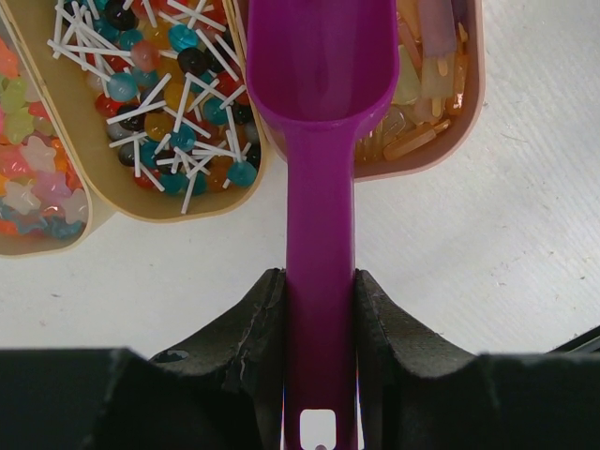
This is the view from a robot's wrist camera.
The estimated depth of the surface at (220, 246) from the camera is 11.0 inches.
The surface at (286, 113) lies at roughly 6.0 inches from the camera.
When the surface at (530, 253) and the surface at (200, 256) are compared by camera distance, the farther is the surface at (200, 256).
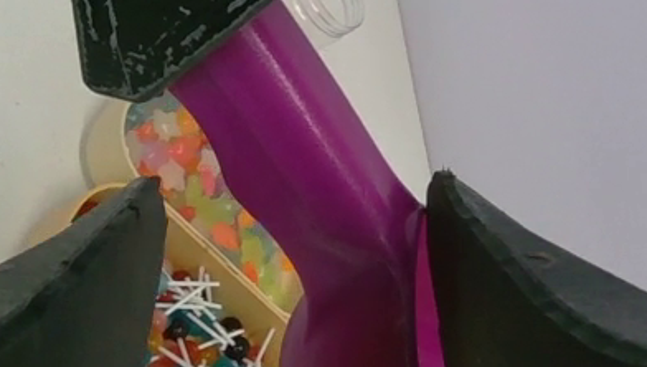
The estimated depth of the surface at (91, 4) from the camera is 4.3 inches.
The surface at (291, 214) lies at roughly 5.2 inches from the camera.
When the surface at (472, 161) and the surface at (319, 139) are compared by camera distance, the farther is the surface at (472, 161).
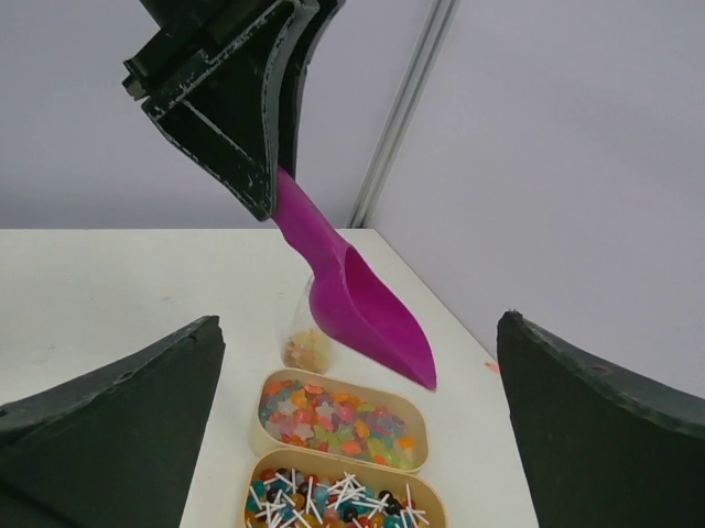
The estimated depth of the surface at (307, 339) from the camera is 22.9 inches.
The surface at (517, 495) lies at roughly 21.5 inches from the camera.
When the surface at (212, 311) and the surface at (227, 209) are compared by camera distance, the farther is the surface at (227, 209).
